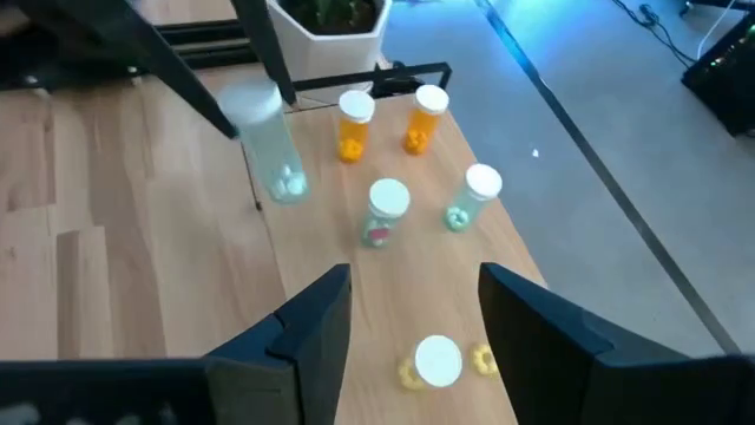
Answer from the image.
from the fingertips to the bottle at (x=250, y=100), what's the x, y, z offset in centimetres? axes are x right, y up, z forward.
(-6.9, 6.7, 5.6)
